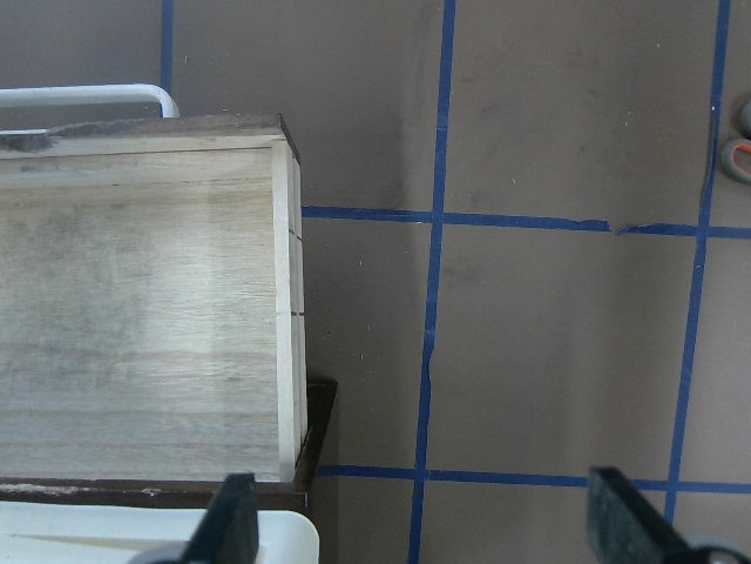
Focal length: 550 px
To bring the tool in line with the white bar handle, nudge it left.
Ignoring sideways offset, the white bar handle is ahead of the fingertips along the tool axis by 20.7 cm.
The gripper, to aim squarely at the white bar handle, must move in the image up.
